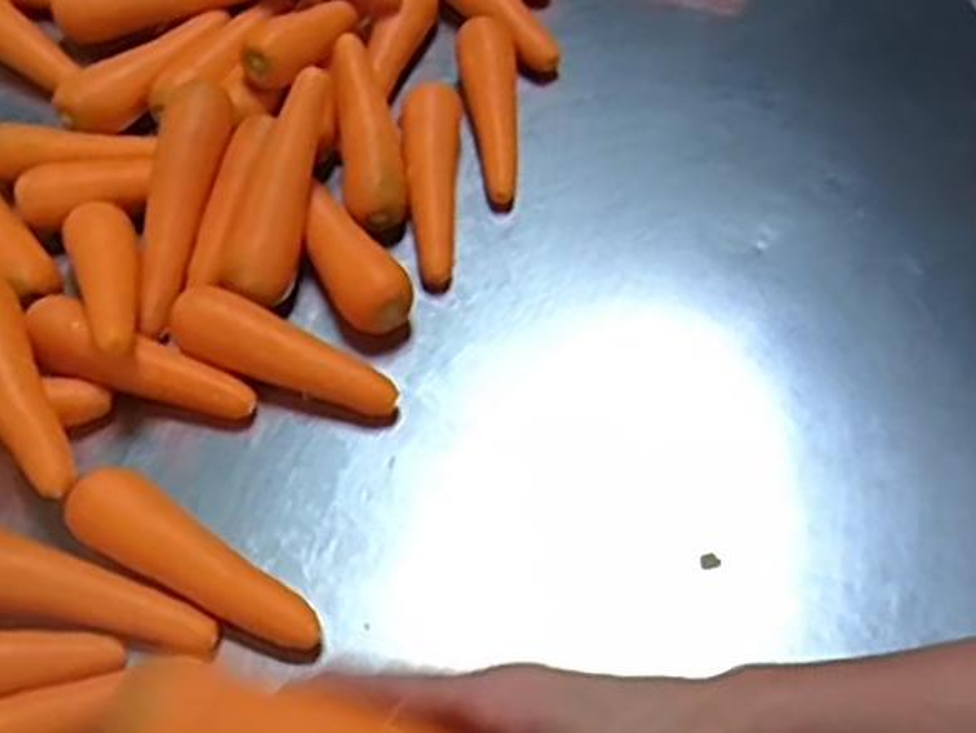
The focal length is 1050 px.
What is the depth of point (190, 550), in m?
0.56
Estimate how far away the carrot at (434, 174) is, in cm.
74.1
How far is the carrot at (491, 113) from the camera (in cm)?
78.1
